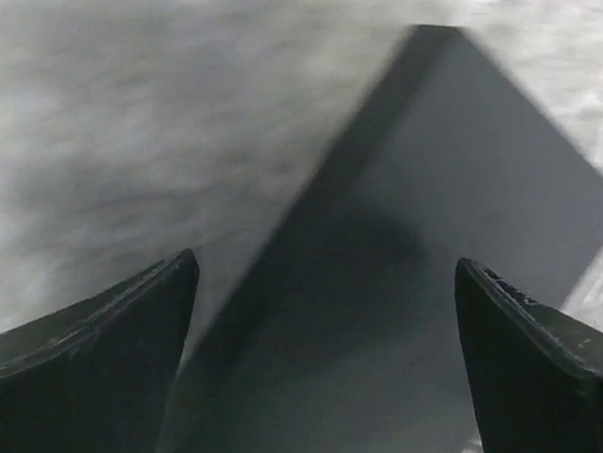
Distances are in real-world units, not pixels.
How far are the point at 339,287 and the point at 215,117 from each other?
0.06 meters

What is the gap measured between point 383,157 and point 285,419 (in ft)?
0.26

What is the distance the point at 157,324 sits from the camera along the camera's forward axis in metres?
0.13

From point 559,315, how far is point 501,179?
6.5 cm

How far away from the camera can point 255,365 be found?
5.78 inches

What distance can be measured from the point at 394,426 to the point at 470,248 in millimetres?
63

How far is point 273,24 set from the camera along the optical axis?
0.462 feet

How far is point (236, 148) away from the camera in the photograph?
0.15 meters

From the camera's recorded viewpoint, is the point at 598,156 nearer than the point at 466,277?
No

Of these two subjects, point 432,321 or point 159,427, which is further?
point 432,321

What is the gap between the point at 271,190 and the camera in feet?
0.52

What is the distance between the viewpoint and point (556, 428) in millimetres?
77

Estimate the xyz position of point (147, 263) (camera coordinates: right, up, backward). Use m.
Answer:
(-0.042, -0.010, -0.153)

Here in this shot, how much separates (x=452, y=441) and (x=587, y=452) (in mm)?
130

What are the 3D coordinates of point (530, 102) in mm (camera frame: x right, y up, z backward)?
(65, 35, -147)

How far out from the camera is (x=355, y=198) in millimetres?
139

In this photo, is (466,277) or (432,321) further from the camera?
(432,321)

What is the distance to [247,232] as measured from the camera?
0.525 ft

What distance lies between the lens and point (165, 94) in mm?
139

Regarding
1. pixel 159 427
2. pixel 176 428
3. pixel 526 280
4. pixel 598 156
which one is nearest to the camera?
pixel 159 427

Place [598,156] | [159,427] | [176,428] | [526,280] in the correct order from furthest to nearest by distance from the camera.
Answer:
[598,156] → [526,280] → [176,428] → [159,427]

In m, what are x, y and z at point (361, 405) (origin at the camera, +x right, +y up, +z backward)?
(0.018, -0.055, -0.166)

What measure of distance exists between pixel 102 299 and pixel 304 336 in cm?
5.8
